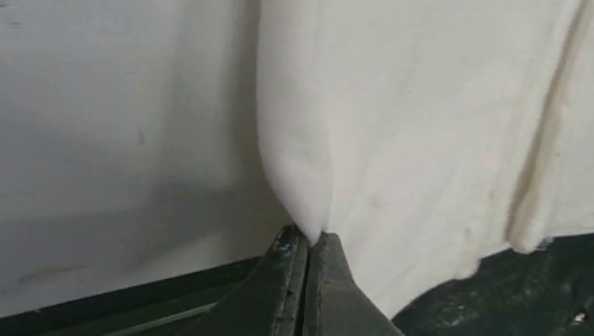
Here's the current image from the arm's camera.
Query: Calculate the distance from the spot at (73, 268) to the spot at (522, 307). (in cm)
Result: 25 centimeters
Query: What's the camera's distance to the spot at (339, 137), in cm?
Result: 17 centimeters
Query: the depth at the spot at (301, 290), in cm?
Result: 10 centimeters
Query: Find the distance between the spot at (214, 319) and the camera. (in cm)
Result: 9 centimeters
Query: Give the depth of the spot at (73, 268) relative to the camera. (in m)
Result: 0.14 meters
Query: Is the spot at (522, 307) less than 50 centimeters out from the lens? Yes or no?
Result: yes
